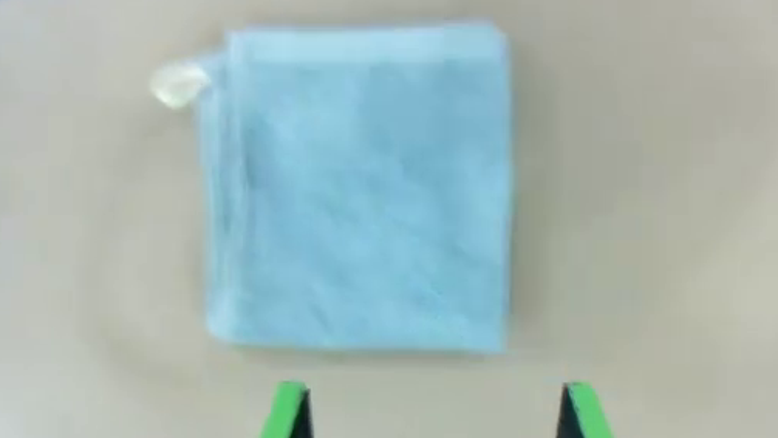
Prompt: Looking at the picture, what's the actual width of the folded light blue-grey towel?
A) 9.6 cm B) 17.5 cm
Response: B)

